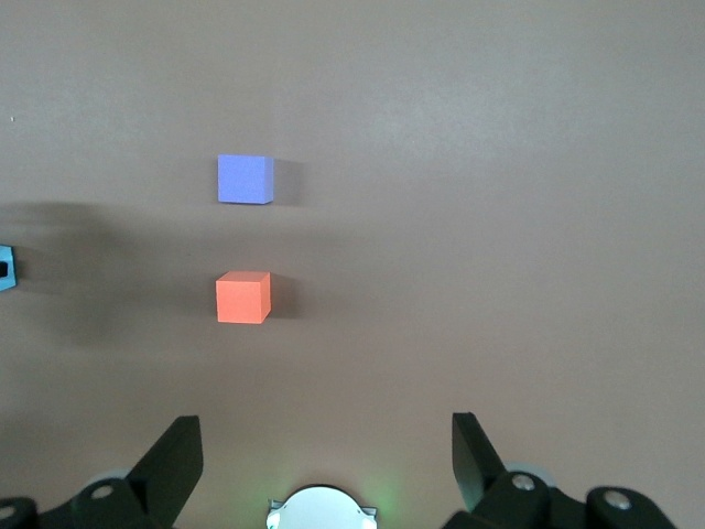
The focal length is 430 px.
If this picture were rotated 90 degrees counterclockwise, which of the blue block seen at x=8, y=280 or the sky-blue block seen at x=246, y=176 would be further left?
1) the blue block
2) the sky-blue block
2
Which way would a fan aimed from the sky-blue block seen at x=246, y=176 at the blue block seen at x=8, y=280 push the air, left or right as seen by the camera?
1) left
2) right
1
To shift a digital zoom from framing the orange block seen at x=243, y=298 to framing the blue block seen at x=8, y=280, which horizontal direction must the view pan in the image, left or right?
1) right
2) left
2
